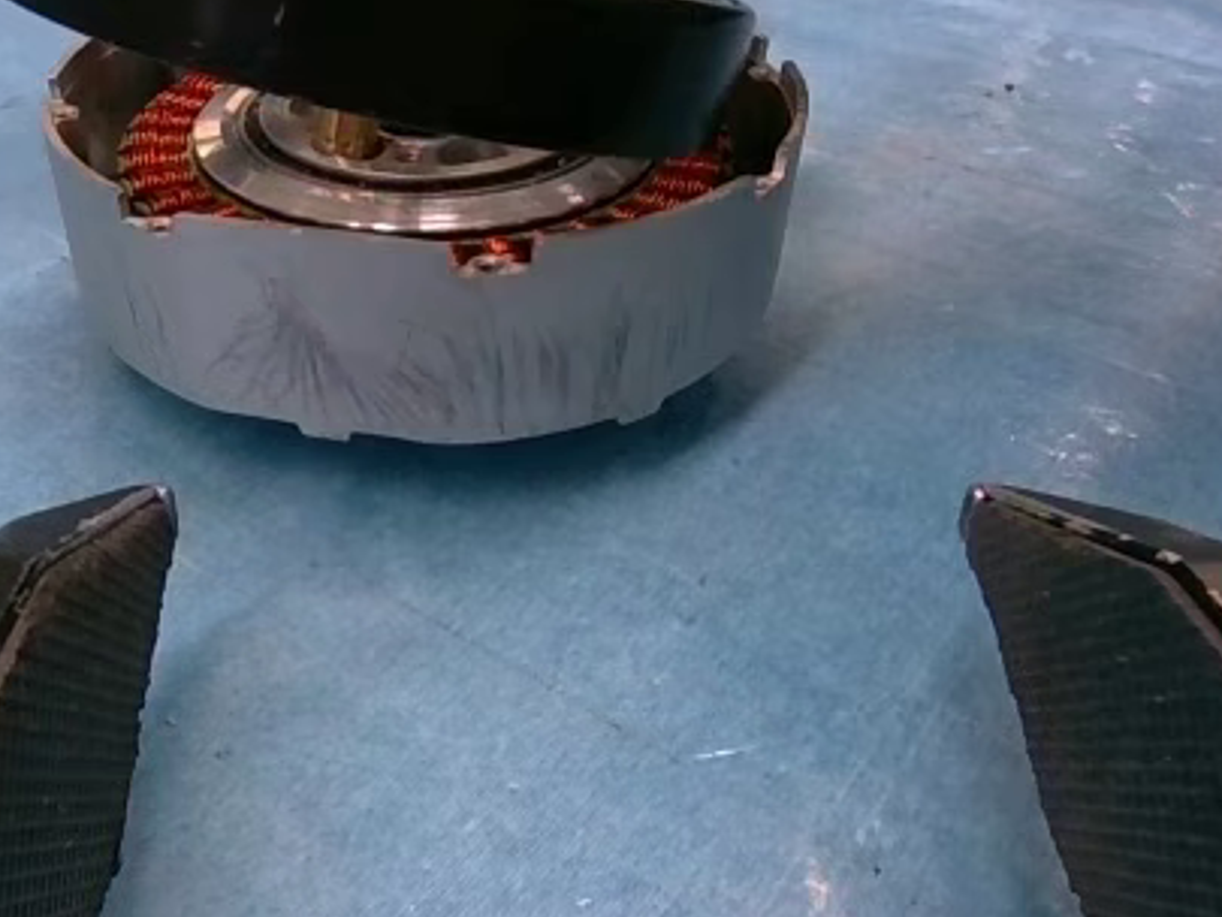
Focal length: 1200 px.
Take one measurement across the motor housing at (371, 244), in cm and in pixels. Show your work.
Actual size ≈ 8.1 cm
Endpoints: (71, 239), (780, 252)
Size in the image = √((780 − 71)² + (252 − 239)²) = 709 px
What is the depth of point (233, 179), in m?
0.141
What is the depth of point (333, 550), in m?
0.129
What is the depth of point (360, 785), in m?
0.106
